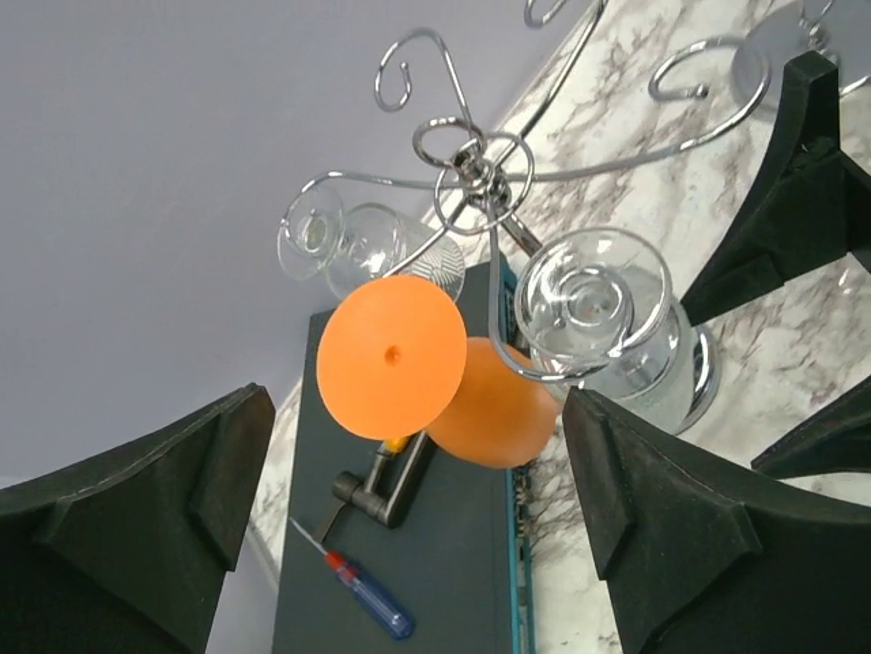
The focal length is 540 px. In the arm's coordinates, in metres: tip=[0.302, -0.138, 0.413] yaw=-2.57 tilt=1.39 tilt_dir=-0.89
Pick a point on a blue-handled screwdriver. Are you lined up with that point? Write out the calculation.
Blue-handled screwdriver: pixel (376, 600)
Spot straight below the gripper: (676, 542)
Error right in the image ≈ -0.273 m
Error up in the image ≈ -0.041 m
Image right, in the arm's axes = (cos(yaw), sin(yaw)) = (cos(-2.57), sin(-2.57)) = (-0.841, -0.541)
Image up, in the arm's axes = (-sin(yaw), cos(yaw)) = (0.541, -0.841)
Move = error right × image right + error up × image up = -0.273 × (-0.841, -0.541) + (-0.041) × (0.541, -0.841) = (0.207, 0.182) m
New position = tip + move = (0.302, -0.138) + (0.207, 0.182) = (0.509, 0.044) m
Length of the move = √(0.207² + 0.182²) = 0.276 m
Lined up (within 0.02 m)? 0.276 ≥ 0.02, so no
